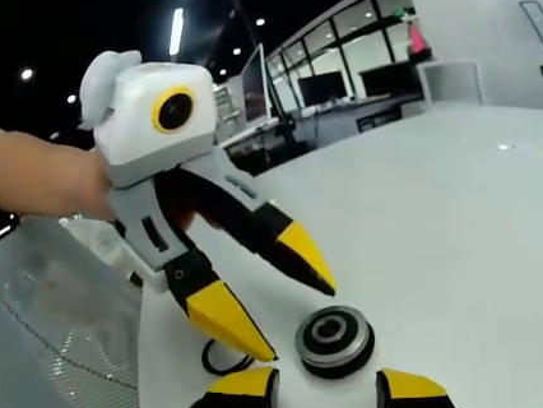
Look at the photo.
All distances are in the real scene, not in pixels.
The vector from pixel (330,13) to pixel (458,92) has a length of 8.3 feet.
The vector from pixel (133,101) to pixel (509,61) has a length of 7.8 feet.
The vector from pixel (397,56) to pixel (207,165) has a length of 11.0 feet.
In camera coordinates, pixel (458,92) has a depth of 4.2 feet.
From the lens, pixel (330,13) is about 9.5 feet away.
From the viewpoint of this photo, pixel (381,344) is 0.4 feet away.
